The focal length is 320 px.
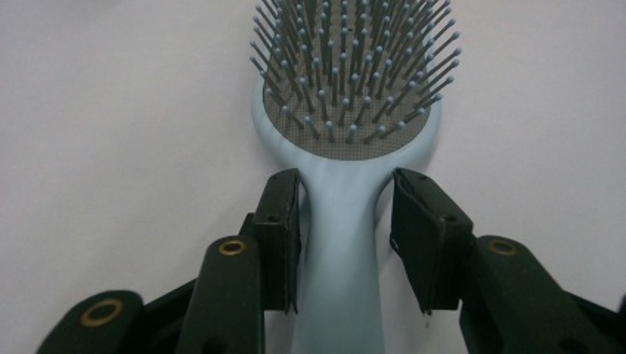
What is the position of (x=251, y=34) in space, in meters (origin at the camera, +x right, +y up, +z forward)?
(-0.031, 0.070, 0.158)

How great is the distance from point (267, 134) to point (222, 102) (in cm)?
4.8

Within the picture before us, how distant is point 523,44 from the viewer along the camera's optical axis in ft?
0.501

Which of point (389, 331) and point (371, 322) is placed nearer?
point (371, 322)

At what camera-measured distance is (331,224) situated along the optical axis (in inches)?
3.46

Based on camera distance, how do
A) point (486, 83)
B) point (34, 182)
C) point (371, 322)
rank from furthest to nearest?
point (486, 83)
point (34, 182)
point (371, 322)

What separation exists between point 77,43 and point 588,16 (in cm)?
25.5

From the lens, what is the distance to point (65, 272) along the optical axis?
0.106 m

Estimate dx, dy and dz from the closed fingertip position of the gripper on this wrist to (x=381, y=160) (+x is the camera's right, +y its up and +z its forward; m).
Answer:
(0.011, 0.013, -0.015)

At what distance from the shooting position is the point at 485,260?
6.2 cm

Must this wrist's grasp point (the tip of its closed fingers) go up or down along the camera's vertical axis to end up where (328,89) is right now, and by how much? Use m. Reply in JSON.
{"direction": "up", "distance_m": 0.034}

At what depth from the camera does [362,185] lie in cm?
9.4

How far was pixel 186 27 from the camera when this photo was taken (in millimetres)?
161

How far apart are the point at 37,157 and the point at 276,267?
0.120 m

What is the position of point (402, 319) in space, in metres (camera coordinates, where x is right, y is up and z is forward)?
(0.028, -0.045, 0.100)

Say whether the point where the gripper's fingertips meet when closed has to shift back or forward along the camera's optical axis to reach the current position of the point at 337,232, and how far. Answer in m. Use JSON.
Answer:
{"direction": "back", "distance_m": 0.027}

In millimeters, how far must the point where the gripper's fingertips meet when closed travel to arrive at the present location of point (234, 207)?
39

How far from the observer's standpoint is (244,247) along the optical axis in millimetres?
67

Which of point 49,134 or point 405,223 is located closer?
point 405,223

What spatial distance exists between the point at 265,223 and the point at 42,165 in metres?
0.112

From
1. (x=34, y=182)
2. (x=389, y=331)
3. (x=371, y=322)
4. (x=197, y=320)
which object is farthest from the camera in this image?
(x=34, y=182)

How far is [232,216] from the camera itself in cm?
11.5

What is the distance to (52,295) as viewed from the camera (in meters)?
0.103

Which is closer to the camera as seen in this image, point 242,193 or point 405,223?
point 405,223

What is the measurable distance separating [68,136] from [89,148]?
0.040 feet

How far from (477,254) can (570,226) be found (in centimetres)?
7.4

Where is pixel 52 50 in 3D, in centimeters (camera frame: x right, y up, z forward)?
(-12.6, 6.1, 15.4)
